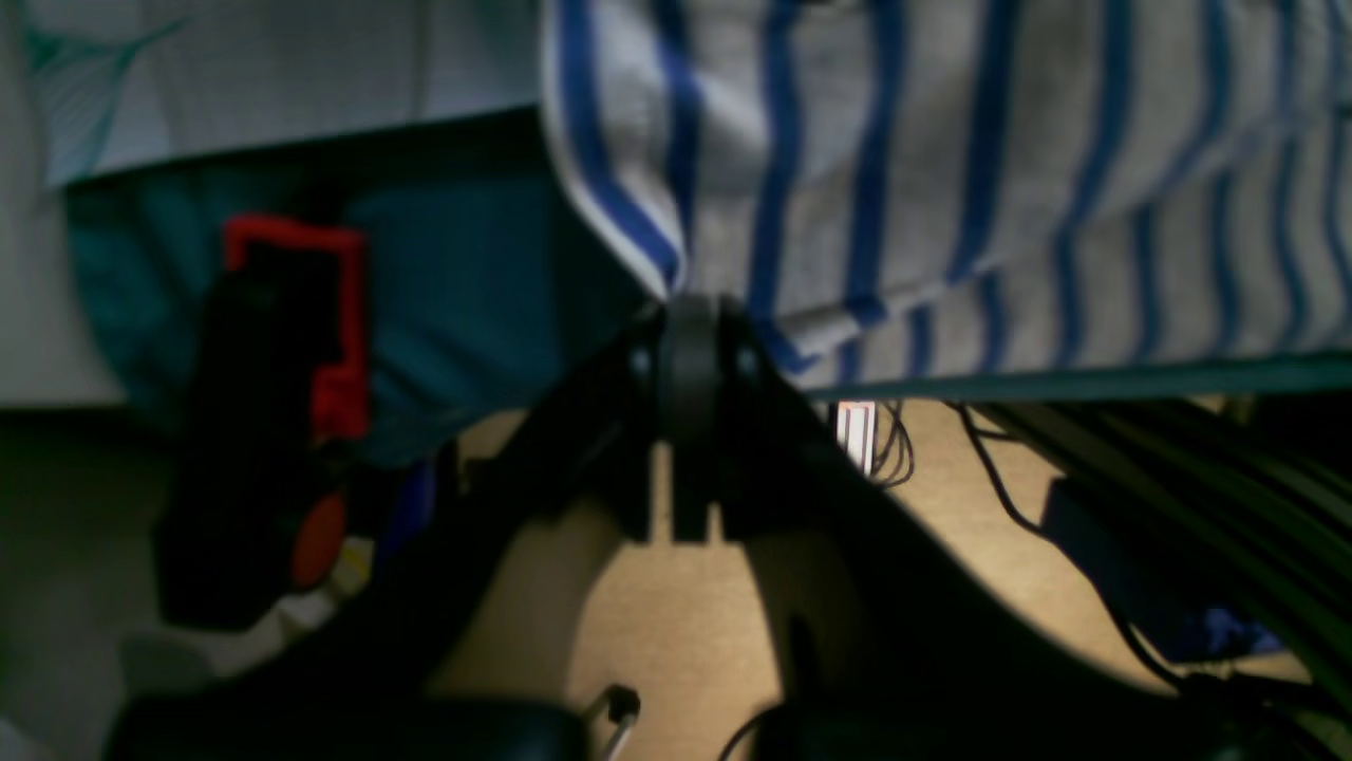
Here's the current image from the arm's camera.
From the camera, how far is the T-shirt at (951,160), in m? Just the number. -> 0.133
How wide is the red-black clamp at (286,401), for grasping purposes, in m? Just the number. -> 0.044
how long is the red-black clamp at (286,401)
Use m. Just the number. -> 0.095
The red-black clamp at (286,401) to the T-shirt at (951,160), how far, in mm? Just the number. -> 164
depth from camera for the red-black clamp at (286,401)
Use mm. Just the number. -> 132
